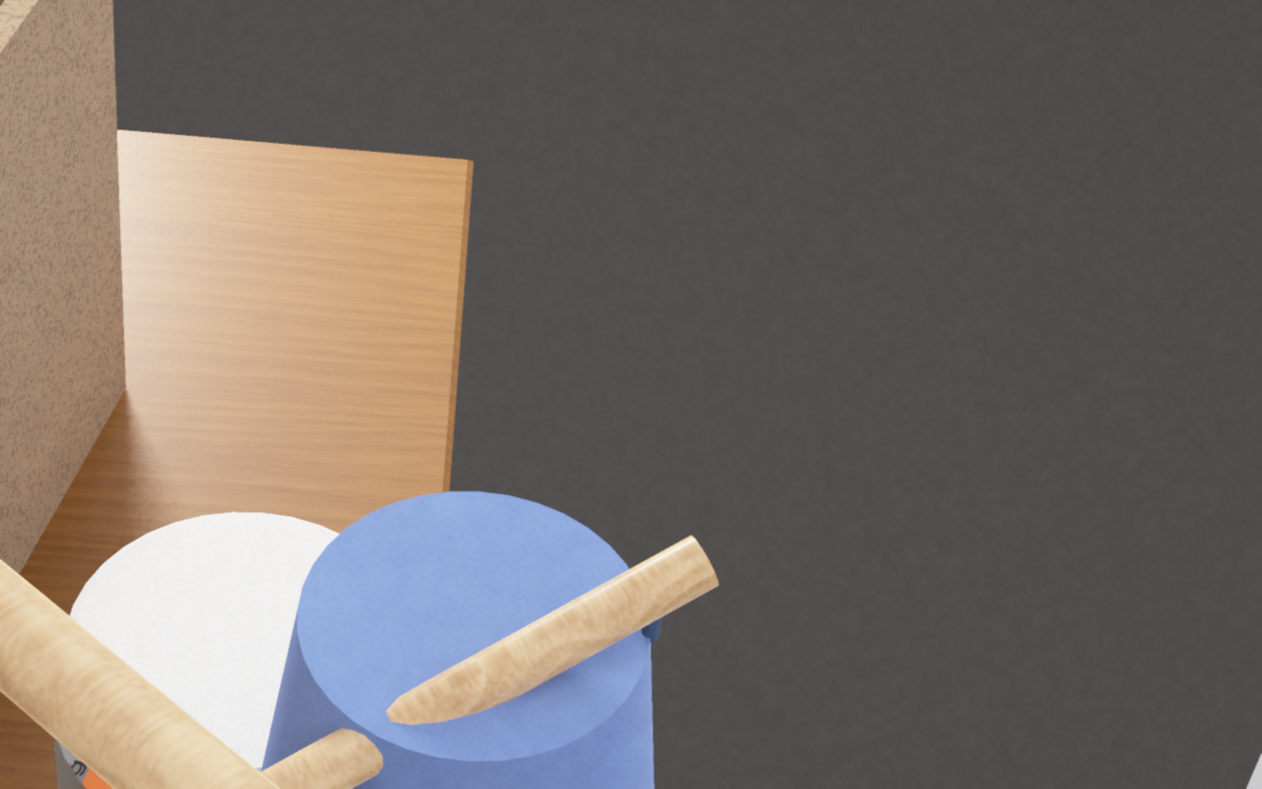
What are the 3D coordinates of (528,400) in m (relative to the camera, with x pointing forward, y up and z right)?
(1.900, -0.005, -0.072)

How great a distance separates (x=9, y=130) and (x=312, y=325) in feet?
0.611

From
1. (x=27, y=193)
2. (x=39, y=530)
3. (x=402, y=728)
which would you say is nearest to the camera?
(x=402, y=728)

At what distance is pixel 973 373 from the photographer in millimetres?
1970

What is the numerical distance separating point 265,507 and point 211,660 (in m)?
0.206

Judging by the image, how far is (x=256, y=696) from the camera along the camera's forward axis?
1.804 feet

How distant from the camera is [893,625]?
178.6 cm

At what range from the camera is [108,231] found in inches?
28.92

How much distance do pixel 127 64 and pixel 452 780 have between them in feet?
5.834

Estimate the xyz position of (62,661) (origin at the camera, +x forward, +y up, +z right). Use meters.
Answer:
(0.276, -0.027, -0.058)

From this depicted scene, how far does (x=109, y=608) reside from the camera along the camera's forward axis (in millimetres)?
562

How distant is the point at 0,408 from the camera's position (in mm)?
684

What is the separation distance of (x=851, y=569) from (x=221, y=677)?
50.71 inches

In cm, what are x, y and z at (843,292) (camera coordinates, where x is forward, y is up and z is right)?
(201.8, 7.7, 16.0)

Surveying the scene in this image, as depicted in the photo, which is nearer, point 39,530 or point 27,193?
point 27,193

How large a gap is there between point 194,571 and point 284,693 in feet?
0.475

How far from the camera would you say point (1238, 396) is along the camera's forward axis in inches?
78.04

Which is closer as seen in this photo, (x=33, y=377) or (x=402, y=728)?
(x=402, y=728)

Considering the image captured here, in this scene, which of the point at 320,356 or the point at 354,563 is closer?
the point at 354,563

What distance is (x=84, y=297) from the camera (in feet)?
2.388

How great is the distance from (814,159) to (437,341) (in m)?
1.340

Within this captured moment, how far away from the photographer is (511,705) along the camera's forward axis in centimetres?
41.7

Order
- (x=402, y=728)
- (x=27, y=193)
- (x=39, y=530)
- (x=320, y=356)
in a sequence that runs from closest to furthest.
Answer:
(x=402, y=728), (x=27, y=193), (x=39, y=530), (x=320, y=356)
